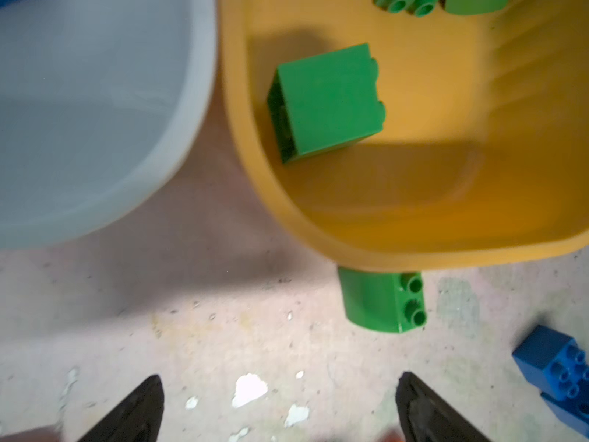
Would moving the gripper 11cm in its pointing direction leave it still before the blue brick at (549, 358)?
Nope
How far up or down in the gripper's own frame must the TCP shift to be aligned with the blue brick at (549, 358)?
Down by 5.4cm
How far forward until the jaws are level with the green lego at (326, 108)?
Around 4.5cm
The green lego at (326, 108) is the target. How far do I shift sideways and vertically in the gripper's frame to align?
Right by 1.9cm / up by 8.6cm
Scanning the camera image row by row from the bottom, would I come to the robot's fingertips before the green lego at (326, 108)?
Yep
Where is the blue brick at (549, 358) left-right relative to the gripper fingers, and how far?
Right by 18.3cm
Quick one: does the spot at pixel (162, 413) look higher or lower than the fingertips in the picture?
Lower
